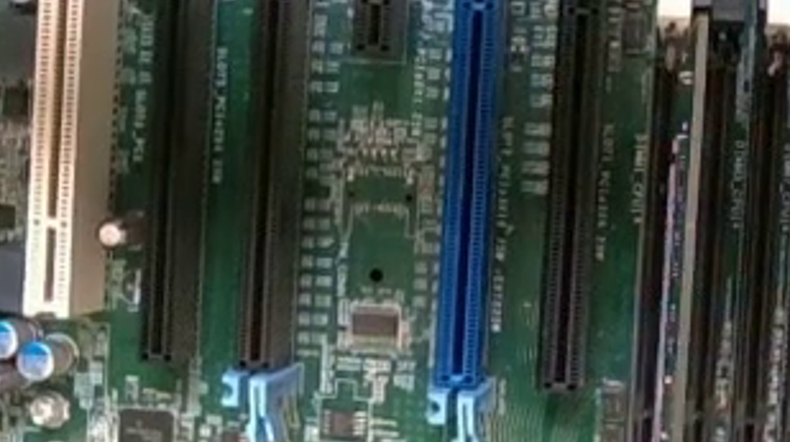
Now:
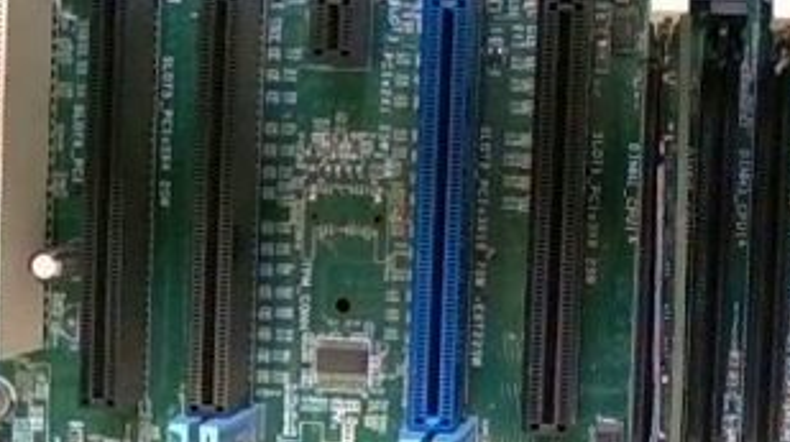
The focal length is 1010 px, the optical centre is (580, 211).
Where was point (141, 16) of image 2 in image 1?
[200, 11]
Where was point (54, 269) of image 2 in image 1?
[119, 237]
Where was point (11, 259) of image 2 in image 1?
[81, 227]
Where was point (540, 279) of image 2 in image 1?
[555, 254]
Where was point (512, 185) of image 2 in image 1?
[531, 170]
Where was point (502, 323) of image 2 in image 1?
[519, 293]
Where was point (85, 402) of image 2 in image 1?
[144, 357]
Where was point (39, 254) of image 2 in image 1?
[106, 223]
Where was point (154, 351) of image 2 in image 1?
[205, 313]
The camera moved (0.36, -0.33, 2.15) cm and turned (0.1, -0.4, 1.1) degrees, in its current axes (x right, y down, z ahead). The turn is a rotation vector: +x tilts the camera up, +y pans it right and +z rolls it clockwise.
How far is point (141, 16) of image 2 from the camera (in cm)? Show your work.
Same point in image 1: (200, 11)
Lens distortion: small
With the camera's turn undone = (200, 11) rotated by (-0.1, 0.4, -1.1) degrees = (204, 21)
Shift in x = 204 - 141 = 63 px
Pixels from centre = 204 - 580 = -376 px
Depth = (focal length * move right - pixels from centre * move ahead) / shift = (1010 * 0.36 - (-376) * 2.15) / 63 = (363.6 - (-808.4)) / 63 = 1172 / 63 = 18.6 cm
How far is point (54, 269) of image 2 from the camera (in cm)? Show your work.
Same point in image 1: (119, 237)
Lens distortion: small
With the camera's turn undone = (119, 237) rotated by (-0.1, 0.4, -1.1) degrees = (128, 247)
Shift in x = 128 - 54 = 74 px
Pixels from centre = 128 - 580 = -452 px
Depth = (focal length * move right - pixels from centre * move ahead) / shift = (1010 * 0.36 - (-452) * 2.15) / 74 = (363.6 - (-971.8)) / 74 = 1335.4 / 74 = 18.0 cm
